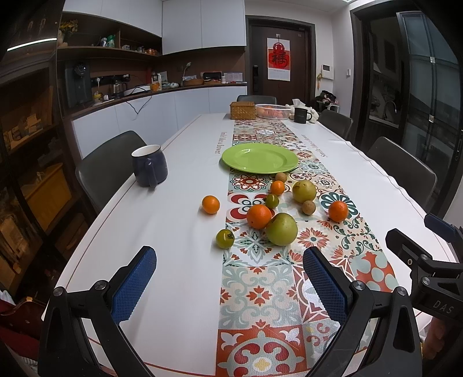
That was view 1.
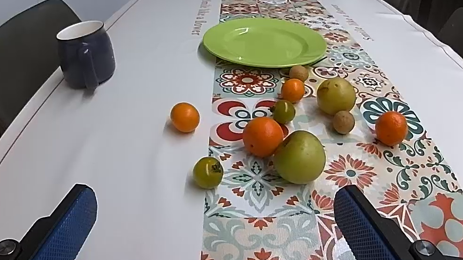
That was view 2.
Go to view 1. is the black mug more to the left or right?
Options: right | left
left
